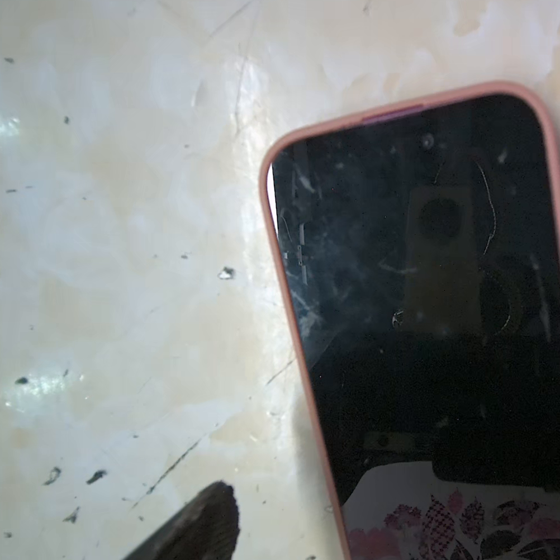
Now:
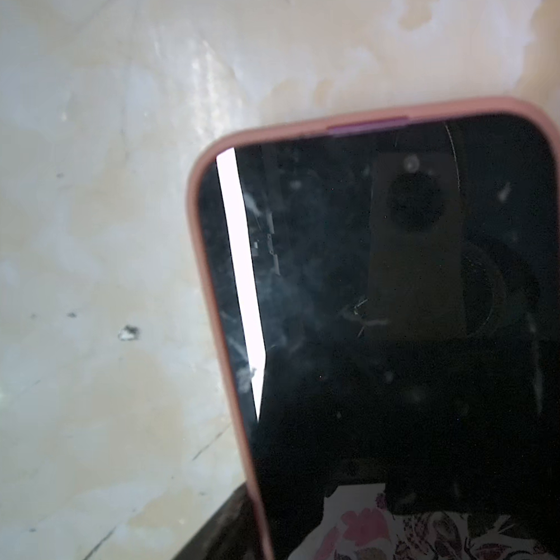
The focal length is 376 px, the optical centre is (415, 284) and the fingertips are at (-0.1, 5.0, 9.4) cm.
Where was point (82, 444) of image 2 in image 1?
[182, 365]
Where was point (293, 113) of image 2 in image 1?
[365, 100]
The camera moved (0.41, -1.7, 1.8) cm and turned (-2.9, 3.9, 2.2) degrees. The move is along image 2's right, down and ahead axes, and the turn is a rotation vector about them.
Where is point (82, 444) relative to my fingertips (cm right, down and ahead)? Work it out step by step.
Same point in image 1: (182, 365)
Lens distortion: small
Without the rotation = (182, 365) rotated by (2.9, -3.9, -2.2) degrees = (151, 358)
Shift in y = 358 - 444 = -86 px
Pixels from centre = 358 - 284 = 74 px
Depth = (focal length · move down - pixels from centre · move ahead) / shift = (376 · (-1.7) - 74 · 1.8) / (-86) = (-639.2 - 133.2) / (-86) = -772.4 / (-86) = 9.0 cm
Right of the camera ≈ -7.9 cm
Down from the camera ≈ 3.6 cm
Offset = (right, down, depth) - fingertips = (-7.9, 3.6, 9.0) - (-0.1, 5.0, 9.4) = (-7.8, -1.4, -0.4) cm
Is that point where the fingertips would close? no
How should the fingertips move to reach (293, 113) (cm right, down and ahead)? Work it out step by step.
Same point in image 1: (365, 100)
Lens distortion: small
Without the rotation = (365, 100) rotated by (2.9, -3.9, -2.2) degrees = (329, 76)
Shift in y = 76 - 113 = -37 px
Pixels from centre = 76 - 284 = -208 px
Depth = (focal length · move down - pixels from centre · move ahead) / shift = (376 · (-1.7) - (-208) · 1.8) / (-37) = (-639.2 - (-374.4)) / (-37) = -264.8 / (-37) = 7.2 cm
Right of the camera ≈ -2.3 cm
Down from the camera ≈ -3.0 cm
Offset = (right, down, depth) - fingertips = (-2.3, -3.0, 7.2) - (-0.1, 5.0, 9.4) = (-2.2, -8.0, -2.2) cm
Is that point where the fingertips would close? no
